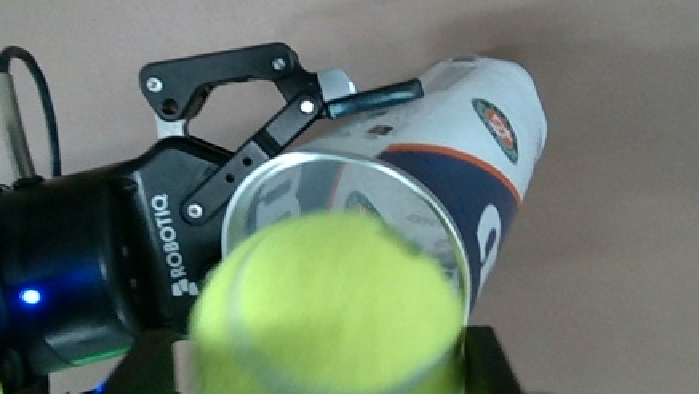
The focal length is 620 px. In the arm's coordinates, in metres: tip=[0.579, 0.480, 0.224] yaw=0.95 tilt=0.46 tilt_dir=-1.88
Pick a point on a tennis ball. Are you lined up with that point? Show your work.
Tennis ball: pixel (325, 332)
Where the gripper would land: (318, 348)
Offset right in the picture ≈ 0.013 m
Offset up in the picture ≈ 0.019 m
Picture right, in the arm's axes = (cos(yaw), sin(yaw)) = (cos(0.95), sin(0.95)) = (0.582, 0.813)
Picture up, in the arm's axes = (-sin(yaw), cos(yaw)) = (-0.813, 0.582)
Move = offset right × picture right + offset up × picture up = 0.013 × (0.582, 0.813) + 0.019 × (-0.813, 0.582) = (-0.008, 0.022) m
New position = tip + move = (0.579, 0.480) + (-0.008, 0.022) = (0.571, 0.502) m
Length of the move = √((-0.008)² + 0.022²) = 0.023 m
Lined up (within 0.02 m)? 0.023 ≥ 0.02, so no
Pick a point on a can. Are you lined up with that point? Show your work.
Can: pixel (442, 164)
Where the gripper would land: (318, 348)
Offset right in the picture ≈ 0.021 m
Offset up in the picture ≈ 0.041 m
Picture right, in the arm's axes = (cos(yaw), sin(yaw)) = (cos(0.95), sin(0.95)) = (0.582, 0.813)
Picture up, in the arm's axes = (-sin(yaw), cos(yaw)) = (-0.813, 0.582)
Move = offset right × picture right + offset up × picture up = 0.021 × (0.582, 0.813) + 0.041 × (-0.813, 0.582) = (-0.021, 0.041) m
New position = tip + move = (0.579, 0.480) + (-0.021, 0.041) = (0.558, 0.521) m
Length of the move = √((-0.021)² + 0.041²) = 0.046 m
Lined up (within 0.02 m)? 0.046 ≥ 0.02, so no
